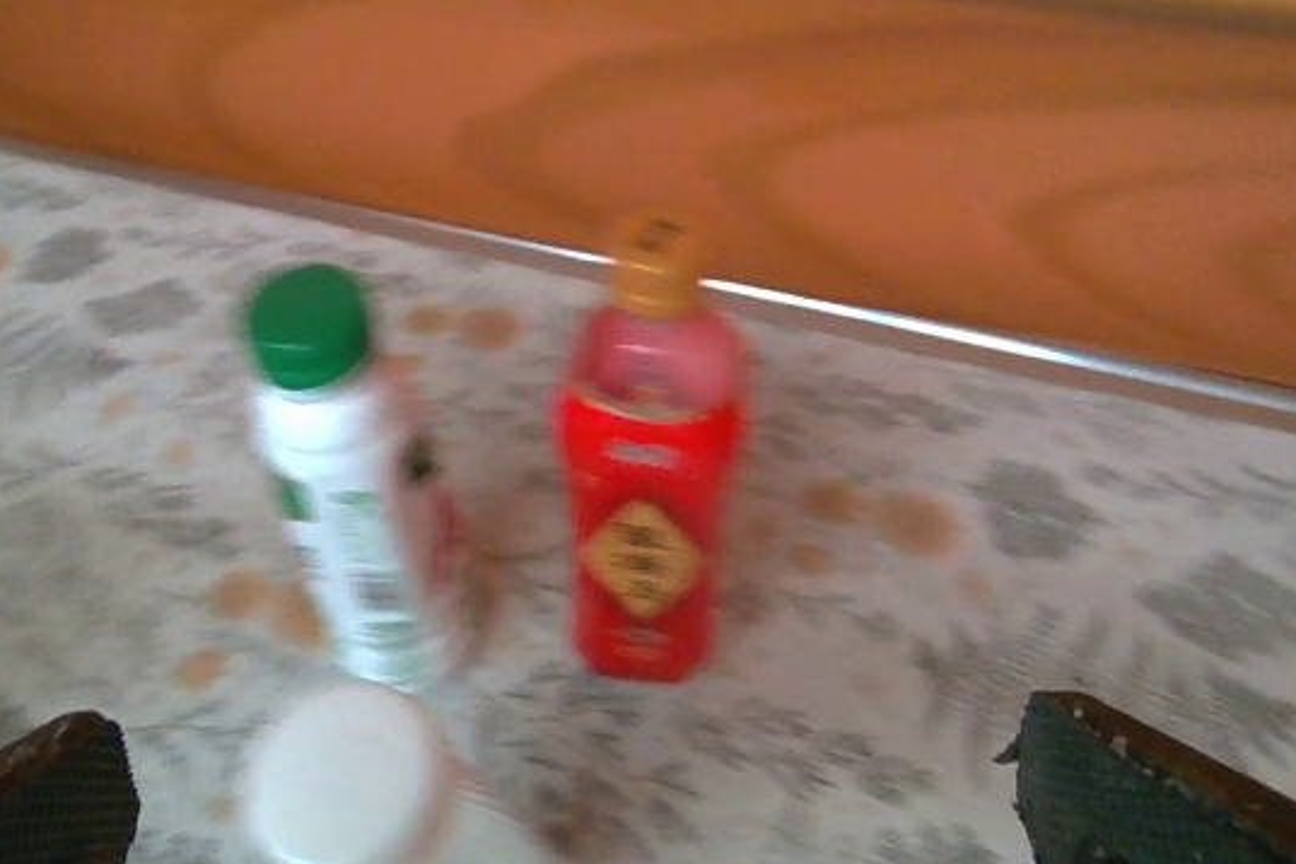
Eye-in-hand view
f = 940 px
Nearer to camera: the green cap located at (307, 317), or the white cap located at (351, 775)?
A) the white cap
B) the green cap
A) the white cap
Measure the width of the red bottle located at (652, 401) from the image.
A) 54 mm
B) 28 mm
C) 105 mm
A) 54 mm
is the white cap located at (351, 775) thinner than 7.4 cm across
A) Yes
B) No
A) Yes
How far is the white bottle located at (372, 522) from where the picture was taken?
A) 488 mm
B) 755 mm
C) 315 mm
C) 315 mm
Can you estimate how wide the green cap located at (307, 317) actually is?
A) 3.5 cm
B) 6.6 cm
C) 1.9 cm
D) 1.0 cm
A) 3.5 cm
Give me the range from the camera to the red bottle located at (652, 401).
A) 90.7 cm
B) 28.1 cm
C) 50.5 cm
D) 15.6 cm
B) 28.1 cm
